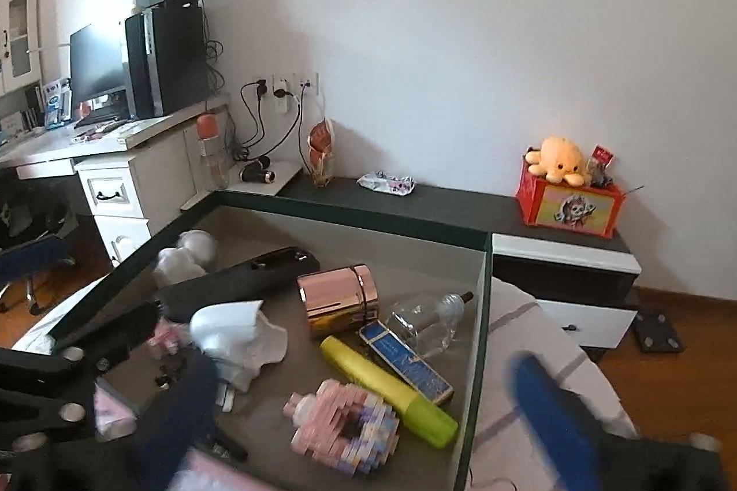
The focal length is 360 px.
Looking through the camera, how would the yellow highlighter near (421, 417) have to move, left/right, up/down and forward/back, to end up at the copper tin near (341, 300)? Round it.

5 cm to the left, 6 cm up and 6 cm forward.

Does the copper tin near (341, 300) measure more than 10 cm in width?

No.

